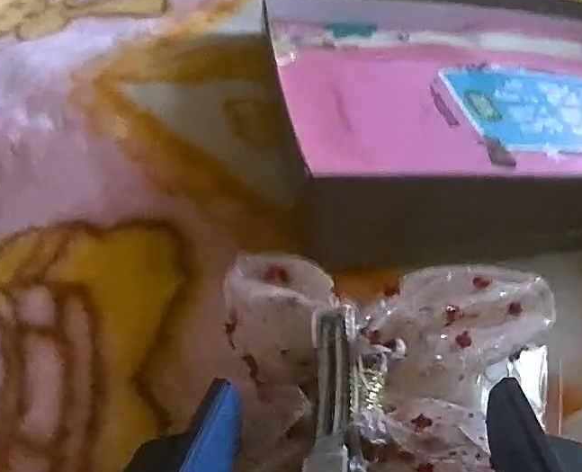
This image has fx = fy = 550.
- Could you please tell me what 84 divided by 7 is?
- 84 divided by 7 is 12.
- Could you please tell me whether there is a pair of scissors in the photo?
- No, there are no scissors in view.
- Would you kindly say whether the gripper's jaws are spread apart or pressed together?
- The gripper's jaws are spread apart.
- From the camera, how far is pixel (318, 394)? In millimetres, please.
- 119 millimetres
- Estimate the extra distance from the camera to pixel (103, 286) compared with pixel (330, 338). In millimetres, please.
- 60 millimetres
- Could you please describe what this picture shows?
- A gripper's two jaws are positioned around a sheer bow with red spots and a metal clip, lying on a colourful patterned fabric near a box with a pink surface.
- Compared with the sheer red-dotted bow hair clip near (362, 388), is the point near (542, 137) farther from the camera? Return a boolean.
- True
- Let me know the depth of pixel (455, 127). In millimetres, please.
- 262 millimetres
